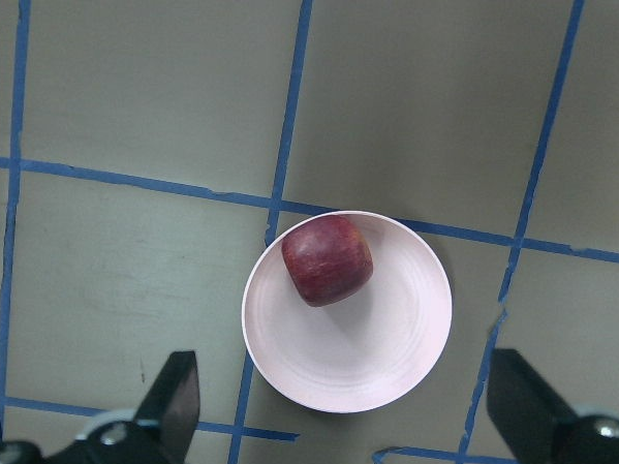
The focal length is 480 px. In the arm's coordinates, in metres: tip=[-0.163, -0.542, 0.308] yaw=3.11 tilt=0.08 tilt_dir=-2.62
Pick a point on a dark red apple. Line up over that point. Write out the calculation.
Dark red apple: pixel (327, 257)
Where the gripper would land: (308, 246)
Gap right in the picture ≈ 0.014 m
Gap up in the picture ≈ -0.009 m
Picture right, in the arm's axes = (cos(yaw), sin(yaw)) = (cos(3.11), sin(3.11)) = (-1.000, 0.032)
Picture up, in the arm's axes = (-sin(yaw), cos(yaw)) = (-0.032, -1.000)
Move = gap right × picture right + gap up × picture up = 0.014 × (-1.000, 0.032) + (-0.009) × (-0.032, -1.000) = (-0.014, 0.009) m
Goal = tip + move = (-0.163, -0.542) + (-0.014, 0.009) = (-0.177, -0.533) m
Distance to move = √((-0.014)² + 0.009²) = 0.017 m
Lined up before moving (within 0.02 m)? 0.017 < 0.02, so yes
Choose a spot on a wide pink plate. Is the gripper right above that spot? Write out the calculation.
Wide pink plate: pixel (347, 356)
Where the gripper would land: (308, 246)
Gap right in the picture ≈ 0.040 m
Gap up in the picture ≈ -0.124 m
Picture right, in the arm's axes = (cos(yaw), sin(yaw)) = (cos(3.11), sin(3.11)) = (-1.000, 0.032)
Picture up, in the arm's axes = (-sin(yaw), cos(yaw)) = (-0.032, -1.000)
Move = gap right × picture right + gap up × picture up = 0.040 × (-1.000, 0.032) + (-0.124) × (-0.032, -1.000) = (-0.036, 0.125) m
Goal = tip + move = (-0.163, -0.542) + (-0.036, 0.125) = (-0.199, -0.417) m
Distance to move = √((-0.036)² + 0.125²) = 0.130 m
Lined up (within 0.02 m)? 0.130 ≥ 0.02, so no
